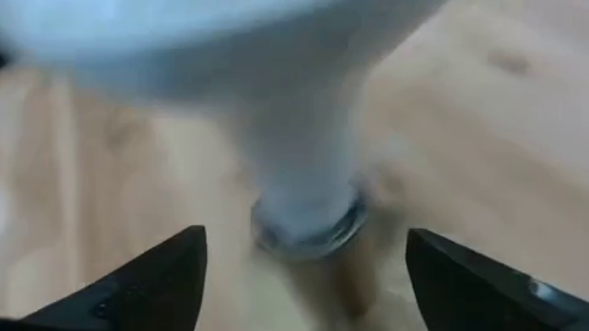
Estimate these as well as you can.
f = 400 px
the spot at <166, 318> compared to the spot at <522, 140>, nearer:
spot at <166, 318>
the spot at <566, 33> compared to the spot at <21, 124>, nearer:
spot at <566, 33>
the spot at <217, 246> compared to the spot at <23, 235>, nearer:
spot at <217, 246>
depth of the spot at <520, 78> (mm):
256
